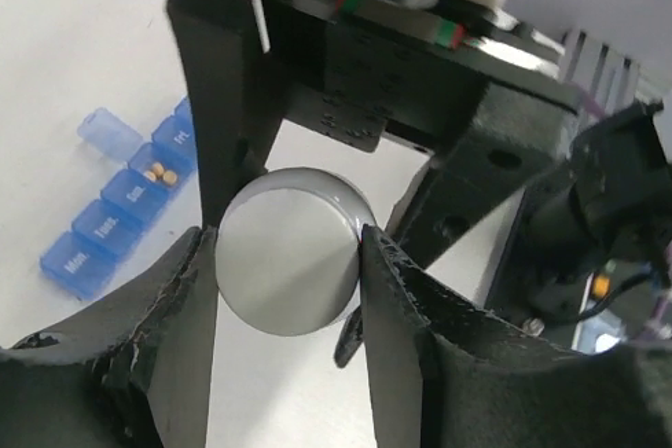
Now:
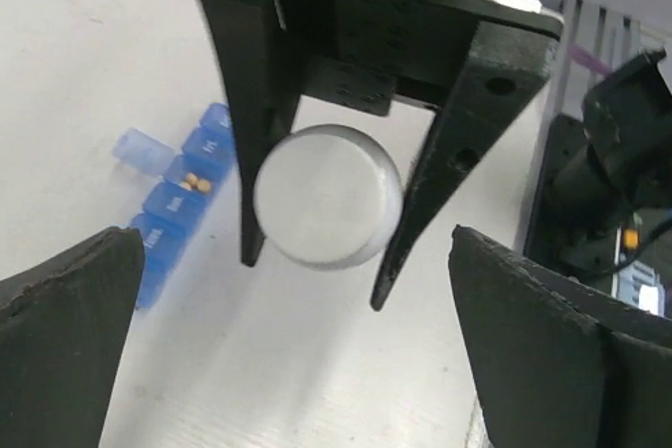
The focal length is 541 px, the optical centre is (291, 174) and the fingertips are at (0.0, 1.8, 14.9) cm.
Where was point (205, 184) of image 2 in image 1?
[171, 176]
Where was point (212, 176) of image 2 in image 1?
[179, 169]
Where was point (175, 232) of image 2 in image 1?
[130, 224]
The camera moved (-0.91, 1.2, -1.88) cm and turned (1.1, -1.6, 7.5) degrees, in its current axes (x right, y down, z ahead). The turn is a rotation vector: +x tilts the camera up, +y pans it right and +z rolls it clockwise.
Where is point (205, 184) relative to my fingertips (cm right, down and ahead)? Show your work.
In image 1: (171, 176)
Lens distortion: small
Without the rotation = (171, 176) rotated by (-1.1, 1.6, -7.5) degrees = (189, 201)
Shift in y = 201 - 184 = 17 px
Pixels from centre = 201 - 174 = 27 px
Depth = (focal length * move down - pixels from centre * move ahead) / shift = (541 * 1.2 - 27 * (-1.88)) / 17 = (649.2 - (-50.76)) / 17 = 699.96 / 17 = 41.2 cm
Right of the camera = (x - centre x) * depth / focal length = (205 - 291) * 41.2 / 541 = -6.5 cm
Down from the camera = (y - centre y) * depth / focal length = (184 - 174) * 41.2 / 541 = 0.8 cm
Offset = (right, down, depth) - fingertips = (-6.5, 0.8, 41.2) - (0.0, 1.8, 14.9) = (-6.5, -1.0, 26.3) cm
Would the fingertips close on that exact spot? no
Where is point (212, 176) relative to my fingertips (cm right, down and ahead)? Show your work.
In image 1: (179, 169)
Lens distortion: small
Without the rotation = (179, 169) rotated by (-1.1, 1.6, -7.5) degrees = (196, 193)
Shift in y = 193 - 176 = 17 px
Pixels from centre = 193 - 174 = 19 px
Depth = (focal length * move down - pixels from centre * move ahead) / shift = (541 * 1.2 - 19 * (-1.88)) / 17 = (649.2 - (-35.72)) / 17 = 684.92 / 17 = 40.3 cm
Right of the camera = (x - centre x) * depth / focal length = (212 - 291) * 40.3 / 541 = -5.9 cm
Down from the camera = (y - centre y) * depth / focal length = (176 - 174) * 40.3 / 541 = 0.1 cm
Offset = (right, down, depth) - fingertips = (-5.9, 0.1, 40.3) - (0.0, 1.8, 14.9) = (-5.9, -1.7, 25.4) cm
Would the fingertips close on that exact spot? no
